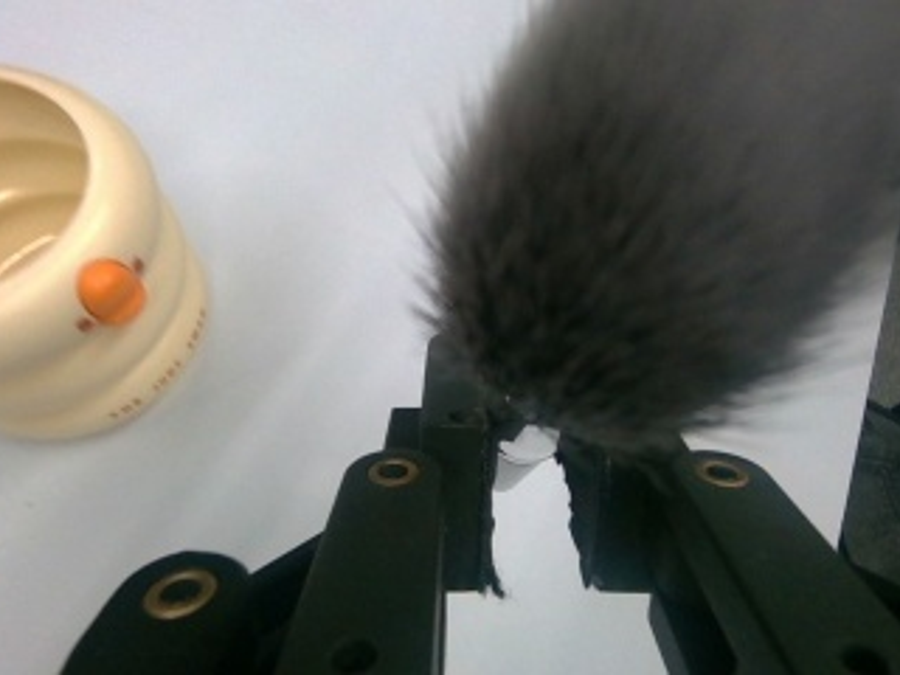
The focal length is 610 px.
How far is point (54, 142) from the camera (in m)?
0.208
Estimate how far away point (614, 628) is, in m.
0.242
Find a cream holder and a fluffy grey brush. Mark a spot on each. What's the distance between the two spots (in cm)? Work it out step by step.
Cream holder: at (37, 288), depth ≈ 16.1 cm
Fluffy grey brush: at (670, 189), depth ≈ 6.2 cm
Gap across the image ≈ 13.4 cm
Depth gap = 16.1 − 6.2 = 9.9 cm
Distance = √(gap across the image² + depth gap²) = √(13.4² + 9.9²) = 16.7 cm
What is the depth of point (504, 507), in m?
0.253
